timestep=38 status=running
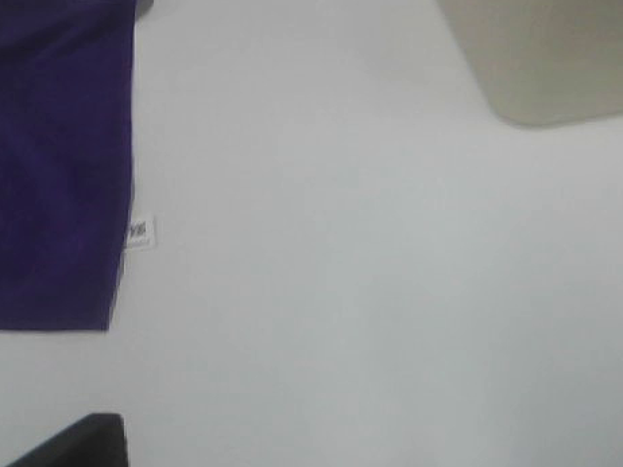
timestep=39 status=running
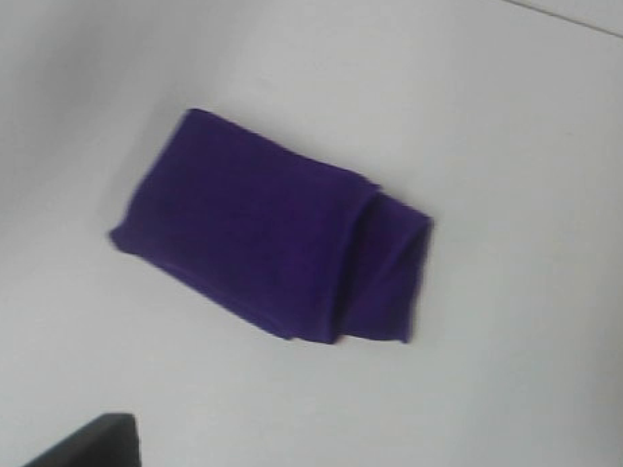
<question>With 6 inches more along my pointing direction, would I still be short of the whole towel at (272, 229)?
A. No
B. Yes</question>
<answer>B</answer>
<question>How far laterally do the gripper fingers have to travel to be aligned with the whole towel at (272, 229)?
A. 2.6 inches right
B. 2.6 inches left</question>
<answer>B</answer>
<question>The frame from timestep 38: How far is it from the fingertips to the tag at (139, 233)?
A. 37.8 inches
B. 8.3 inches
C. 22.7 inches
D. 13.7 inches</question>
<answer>D</answer>
